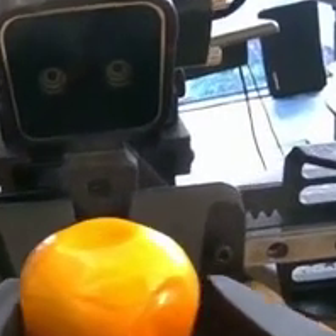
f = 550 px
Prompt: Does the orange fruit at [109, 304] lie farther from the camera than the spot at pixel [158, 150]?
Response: No.

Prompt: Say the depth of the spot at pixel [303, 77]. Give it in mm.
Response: About 3266 millimetres from the camera.

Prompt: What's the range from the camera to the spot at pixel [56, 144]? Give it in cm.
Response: It's roughly 16 centimetres from the lens.

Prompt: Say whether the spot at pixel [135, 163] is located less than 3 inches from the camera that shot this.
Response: No.

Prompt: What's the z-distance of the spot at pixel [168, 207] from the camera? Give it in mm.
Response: It's roughly 143 millimetres from the lens.

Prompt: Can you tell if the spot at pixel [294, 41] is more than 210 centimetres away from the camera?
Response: Yes.

